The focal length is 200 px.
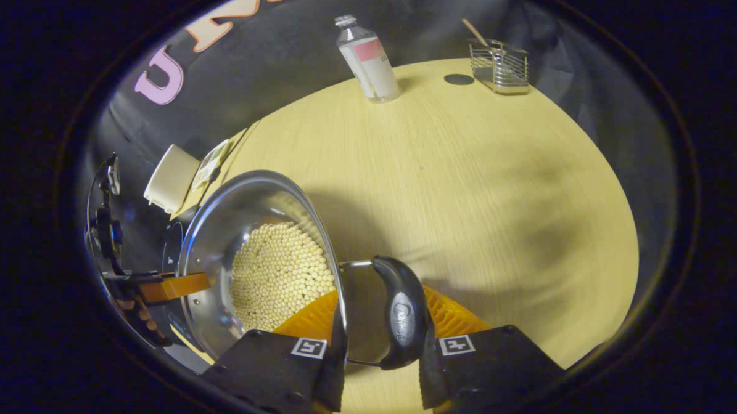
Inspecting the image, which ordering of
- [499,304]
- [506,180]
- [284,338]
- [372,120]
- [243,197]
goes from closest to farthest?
[284,338] < [499,304] < [506,180] < [243,197] < [372,120]

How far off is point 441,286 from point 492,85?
336 millimetres

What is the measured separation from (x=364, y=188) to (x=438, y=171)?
0.085m

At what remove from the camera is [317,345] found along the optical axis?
6.1 centimetres

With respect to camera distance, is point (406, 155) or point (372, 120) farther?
point (372, 120)

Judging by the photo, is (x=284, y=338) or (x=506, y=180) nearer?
(x=284, y=338)

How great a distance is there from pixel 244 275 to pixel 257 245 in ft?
0.181

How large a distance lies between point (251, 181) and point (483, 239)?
0.240 meters

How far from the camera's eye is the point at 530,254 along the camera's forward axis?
0.127 metres

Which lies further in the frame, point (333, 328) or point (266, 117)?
point (266, 117)

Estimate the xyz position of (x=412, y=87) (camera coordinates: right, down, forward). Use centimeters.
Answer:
(7.7, -25.2, 29.5)

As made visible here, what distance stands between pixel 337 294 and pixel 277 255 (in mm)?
131

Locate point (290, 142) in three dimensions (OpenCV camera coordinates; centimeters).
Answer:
(-14.5, -13.5, 32.7)

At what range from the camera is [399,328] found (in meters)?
0.084

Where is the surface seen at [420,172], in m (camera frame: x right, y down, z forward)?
(0.057, -0.043, 0.206)

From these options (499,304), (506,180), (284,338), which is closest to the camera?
(284,338)

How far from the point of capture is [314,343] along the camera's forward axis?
0.203ft

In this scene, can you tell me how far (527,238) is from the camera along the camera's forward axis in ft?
0.443

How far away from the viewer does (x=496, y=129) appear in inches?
7.80

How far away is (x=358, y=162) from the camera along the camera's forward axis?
9.57 inches

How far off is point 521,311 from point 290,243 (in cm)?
25.7

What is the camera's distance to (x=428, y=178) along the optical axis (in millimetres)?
198

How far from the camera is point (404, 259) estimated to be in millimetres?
169
